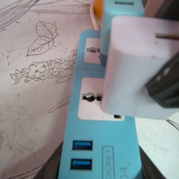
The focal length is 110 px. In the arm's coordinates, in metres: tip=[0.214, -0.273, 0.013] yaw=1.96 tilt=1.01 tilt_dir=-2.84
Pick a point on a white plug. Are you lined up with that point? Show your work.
White plug: pixel (135, 69)
Where the gripper would land if lowered vertically: (100, 147)
Error right in the image ≈ 0.007 m
Error up in the image ≈ 0.024 m
Image right, in the arm's axes = (cos(yaw), sin(yaw)) = (cos(1.96), sin(1.96)) = (-0.379, 0.925)
Image up, in the arm's axes = (-sin(yaw), cos(yaw)) = (-0.925, -0.379)
Move = error right × image right + error up × image up = 0.007 × (-0.379, 0.925) + 0.024 × (-0.925, -0.379) = (-0.025, -0.003) m
Target = tip + move = (0.214, -0.273) + (-0.025, -0.003) = (0.189, -0.276) m
Distance to move = √((-0.025)² + (-0.003)²) = 0.025 m
Lined up (within 0.02 m)? 0.025 ≥ 0.02, so no
